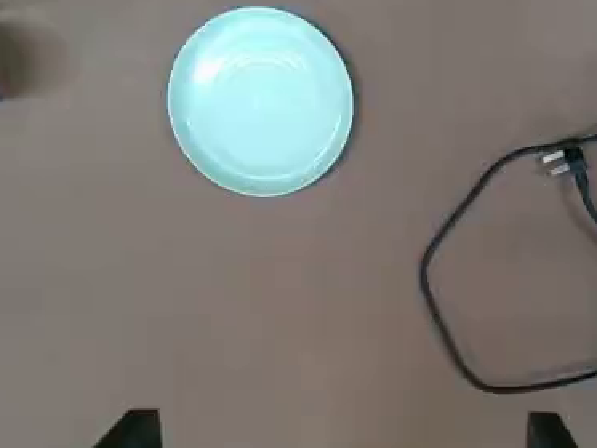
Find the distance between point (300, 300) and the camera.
Roughly 0.687 m.
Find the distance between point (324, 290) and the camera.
Roughly 0.680 m.
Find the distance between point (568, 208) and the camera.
Roughly 0.616 m.
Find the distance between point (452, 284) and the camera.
Roughly 0.655 m.
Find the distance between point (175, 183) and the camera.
Roughly 0.680 m.
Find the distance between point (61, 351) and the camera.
Roughly 0.749 m.
